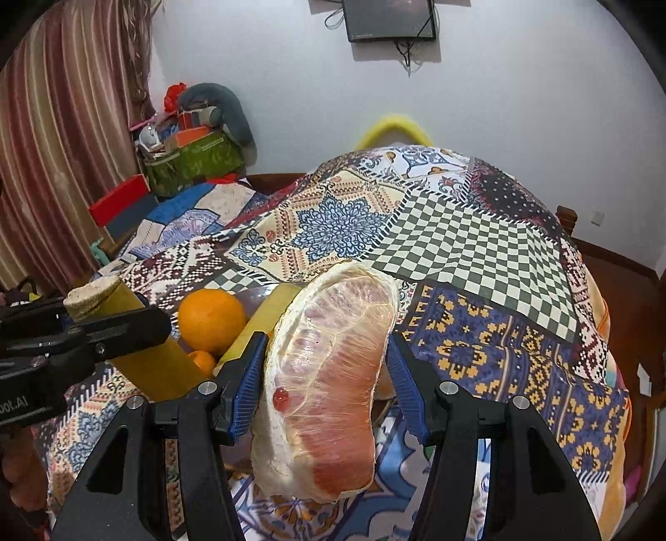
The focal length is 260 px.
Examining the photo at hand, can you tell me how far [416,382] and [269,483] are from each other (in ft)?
0.24

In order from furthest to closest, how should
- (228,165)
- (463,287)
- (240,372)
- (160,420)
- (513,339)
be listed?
(228,165) → (463,287) → (513,339) → (240,372) → (160,420)

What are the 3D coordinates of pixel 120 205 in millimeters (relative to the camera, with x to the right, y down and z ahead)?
(-816, -280, 753)

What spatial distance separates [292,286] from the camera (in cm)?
23.7

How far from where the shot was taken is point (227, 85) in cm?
116.6

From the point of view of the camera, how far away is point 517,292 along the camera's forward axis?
202 mm

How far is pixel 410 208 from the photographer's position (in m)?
0.35

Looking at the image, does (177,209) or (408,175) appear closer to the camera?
(408,175)

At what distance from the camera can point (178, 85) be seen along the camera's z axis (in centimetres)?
119.5

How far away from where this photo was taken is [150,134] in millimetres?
1230

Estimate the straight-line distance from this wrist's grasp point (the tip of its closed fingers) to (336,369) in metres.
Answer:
0.03

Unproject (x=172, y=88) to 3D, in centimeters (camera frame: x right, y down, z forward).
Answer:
(-109.8, -134.5, 121.9)

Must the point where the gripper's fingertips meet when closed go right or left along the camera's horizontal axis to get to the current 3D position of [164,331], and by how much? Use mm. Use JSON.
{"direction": "left", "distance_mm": 75}

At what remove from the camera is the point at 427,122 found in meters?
0.98

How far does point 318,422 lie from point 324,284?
0.06m

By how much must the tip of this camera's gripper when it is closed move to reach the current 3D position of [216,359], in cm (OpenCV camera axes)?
(-9.1, 3.2, 6.2)

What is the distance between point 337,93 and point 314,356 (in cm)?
132.9

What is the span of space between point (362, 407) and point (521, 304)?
201 mm

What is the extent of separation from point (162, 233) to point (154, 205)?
0.932ft

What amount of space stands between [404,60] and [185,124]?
4.005 ft

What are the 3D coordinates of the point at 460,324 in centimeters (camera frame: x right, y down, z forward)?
(11.4, 4.1, 19.4)

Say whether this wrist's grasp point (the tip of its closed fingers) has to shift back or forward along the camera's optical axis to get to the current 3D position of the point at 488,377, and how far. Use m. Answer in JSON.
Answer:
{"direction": "forward", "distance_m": 0.025}

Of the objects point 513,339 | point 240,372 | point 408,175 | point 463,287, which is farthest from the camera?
point 408,175

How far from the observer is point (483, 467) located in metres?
0.10

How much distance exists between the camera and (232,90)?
1.18 meters

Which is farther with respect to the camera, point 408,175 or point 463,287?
point 408,175

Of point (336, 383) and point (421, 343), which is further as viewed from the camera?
point (421, 343)
